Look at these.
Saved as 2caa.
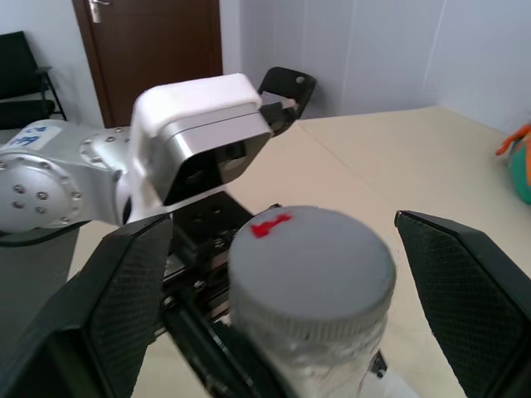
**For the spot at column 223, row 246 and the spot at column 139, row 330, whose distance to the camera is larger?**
spot at column 223, row 246

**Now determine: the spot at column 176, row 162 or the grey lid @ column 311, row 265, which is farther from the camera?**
spot at column 176, row 162

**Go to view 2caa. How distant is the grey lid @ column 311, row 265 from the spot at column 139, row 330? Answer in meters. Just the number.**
0.045

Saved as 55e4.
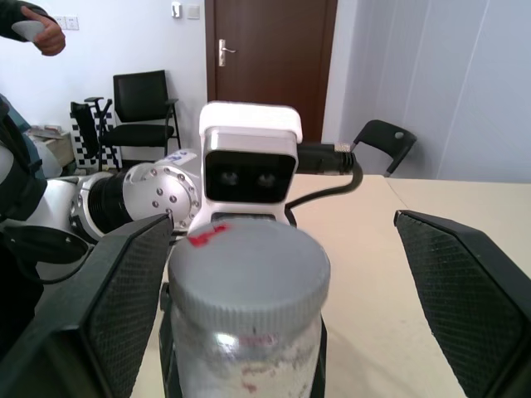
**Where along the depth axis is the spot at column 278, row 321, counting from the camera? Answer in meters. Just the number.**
0.077

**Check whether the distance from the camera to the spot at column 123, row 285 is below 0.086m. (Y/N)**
Y.

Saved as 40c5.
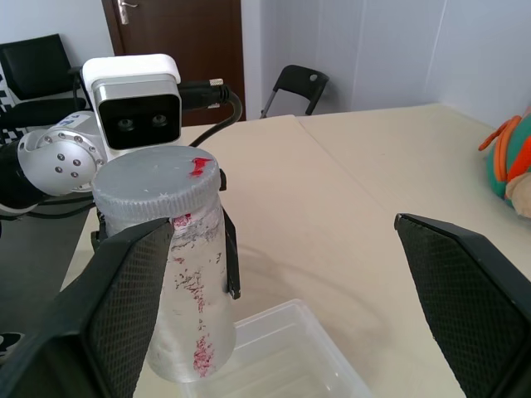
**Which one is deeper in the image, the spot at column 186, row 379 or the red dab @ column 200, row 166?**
spot at column 186, row 379

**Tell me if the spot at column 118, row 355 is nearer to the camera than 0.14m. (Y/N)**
Y.

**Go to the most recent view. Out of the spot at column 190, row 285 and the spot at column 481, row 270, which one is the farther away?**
spot at column 190, row 285

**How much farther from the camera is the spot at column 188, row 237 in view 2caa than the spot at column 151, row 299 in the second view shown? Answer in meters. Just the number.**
0.058

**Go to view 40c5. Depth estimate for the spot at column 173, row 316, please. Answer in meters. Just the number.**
0.155

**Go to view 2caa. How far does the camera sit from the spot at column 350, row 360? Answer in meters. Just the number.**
0.084

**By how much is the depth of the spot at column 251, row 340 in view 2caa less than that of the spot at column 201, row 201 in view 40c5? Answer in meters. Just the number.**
0.044

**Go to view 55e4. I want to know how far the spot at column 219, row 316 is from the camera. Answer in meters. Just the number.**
0.076

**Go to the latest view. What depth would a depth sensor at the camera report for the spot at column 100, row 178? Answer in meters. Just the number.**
0.139

